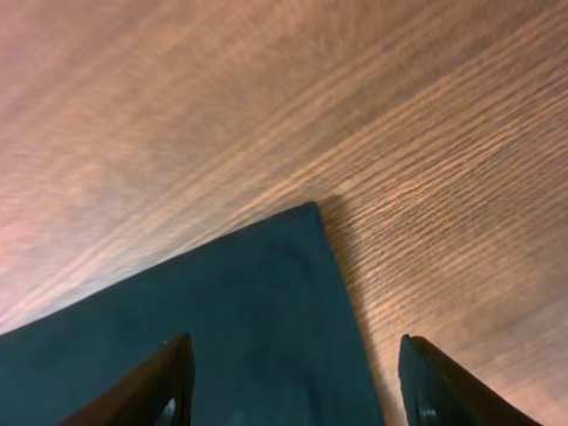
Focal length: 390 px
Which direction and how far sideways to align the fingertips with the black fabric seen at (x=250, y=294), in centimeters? left by 2.4
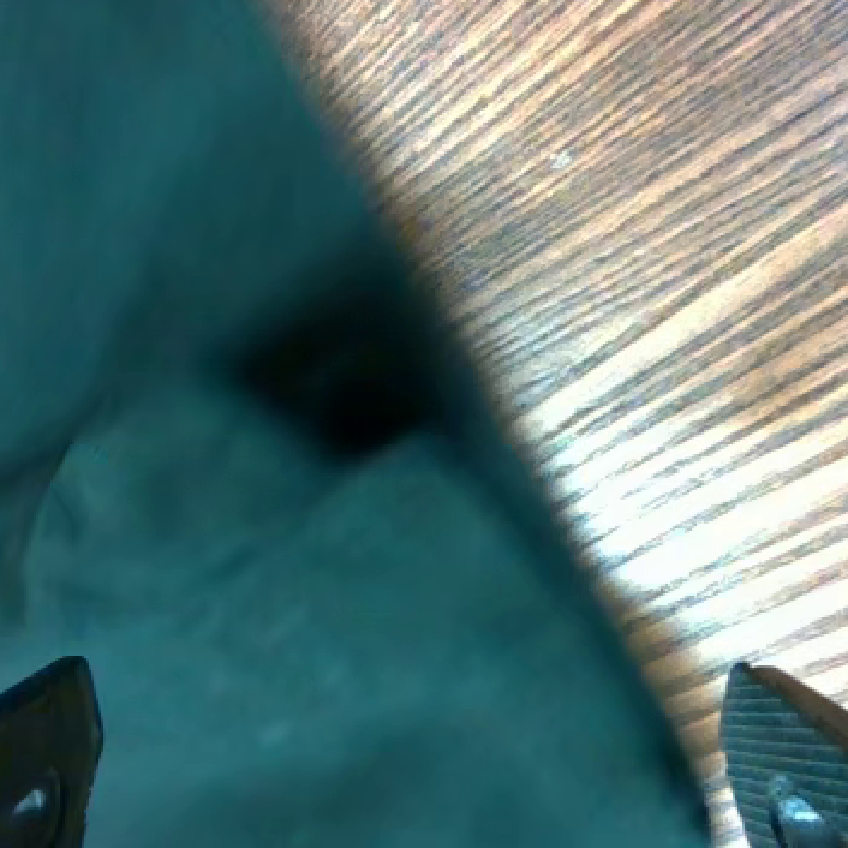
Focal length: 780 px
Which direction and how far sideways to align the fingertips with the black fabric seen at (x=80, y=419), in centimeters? left by 6.4
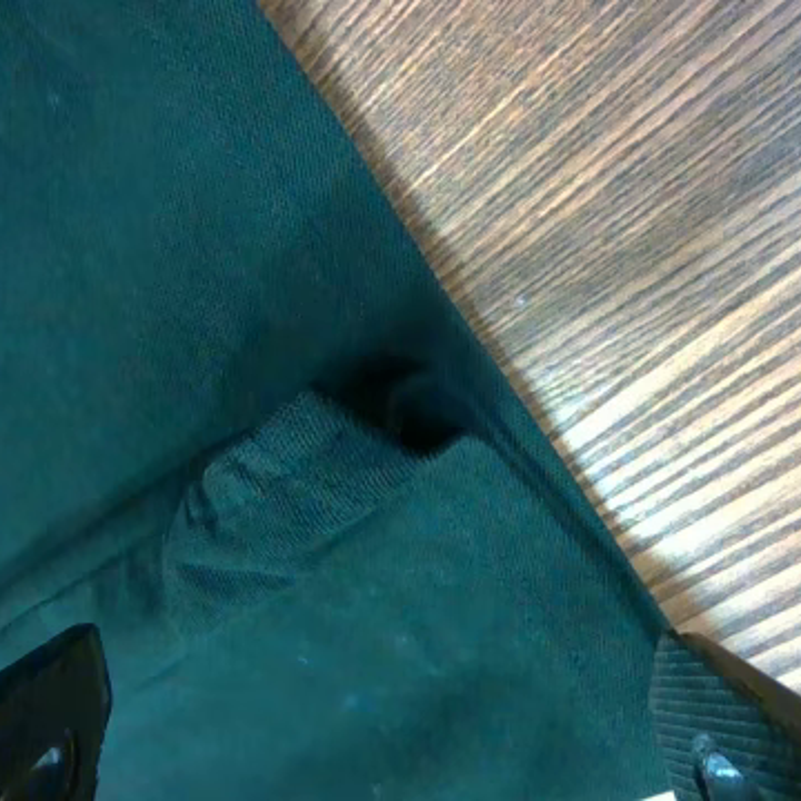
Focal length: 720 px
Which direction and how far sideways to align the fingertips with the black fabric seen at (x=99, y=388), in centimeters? left by 6.9
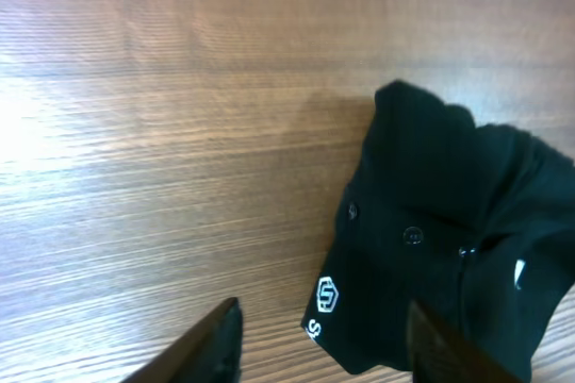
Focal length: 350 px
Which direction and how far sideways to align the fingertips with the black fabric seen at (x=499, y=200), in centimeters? right by 10.5
